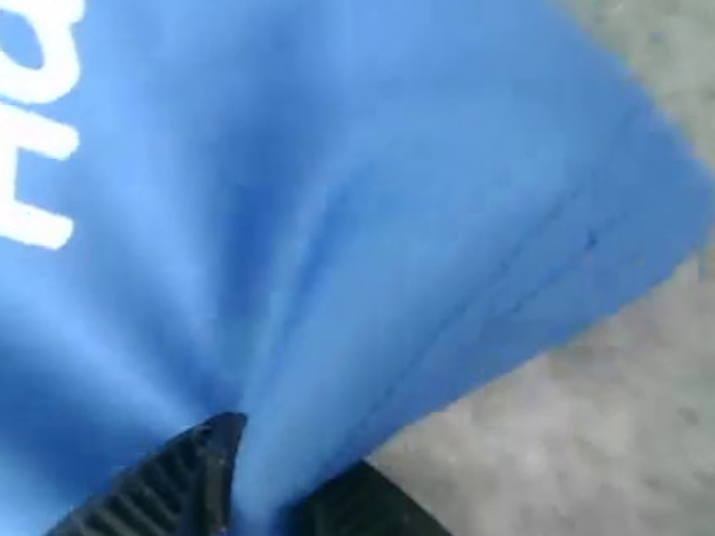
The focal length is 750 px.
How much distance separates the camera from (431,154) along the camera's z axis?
0.11 m

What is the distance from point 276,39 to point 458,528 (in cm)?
10.1

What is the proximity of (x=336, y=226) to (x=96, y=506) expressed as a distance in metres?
0.05

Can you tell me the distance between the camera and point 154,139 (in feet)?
0.38

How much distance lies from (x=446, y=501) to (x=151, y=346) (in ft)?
0.21

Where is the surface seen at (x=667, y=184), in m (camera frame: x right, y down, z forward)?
(0.043, -0.011, 0.109)

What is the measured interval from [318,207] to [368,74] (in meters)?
0.02

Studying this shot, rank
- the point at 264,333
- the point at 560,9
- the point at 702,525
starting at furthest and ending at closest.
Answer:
the point at 702,525, the point at 264,333, the point at 560,9

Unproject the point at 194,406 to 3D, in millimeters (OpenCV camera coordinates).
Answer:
(-29, 25, 132)

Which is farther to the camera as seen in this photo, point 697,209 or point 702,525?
point 702,525

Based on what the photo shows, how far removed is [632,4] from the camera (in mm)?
101

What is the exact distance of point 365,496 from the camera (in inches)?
4.38

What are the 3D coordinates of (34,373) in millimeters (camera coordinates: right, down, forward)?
(-58, 19, 132)

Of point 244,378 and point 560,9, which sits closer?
point 560,9

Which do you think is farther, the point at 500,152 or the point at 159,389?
the point at 159,389

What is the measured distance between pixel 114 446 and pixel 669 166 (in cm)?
10.4

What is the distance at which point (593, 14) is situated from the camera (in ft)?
0.34

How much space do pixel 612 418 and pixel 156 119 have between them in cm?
9.3

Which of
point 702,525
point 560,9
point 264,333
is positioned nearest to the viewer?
point 560,9

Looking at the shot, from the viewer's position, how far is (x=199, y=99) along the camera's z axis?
11.3 centimetres

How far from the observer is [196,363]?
0.13 metres

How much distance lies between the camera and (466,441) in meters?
0.14

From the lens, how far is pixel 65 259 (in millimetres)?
125
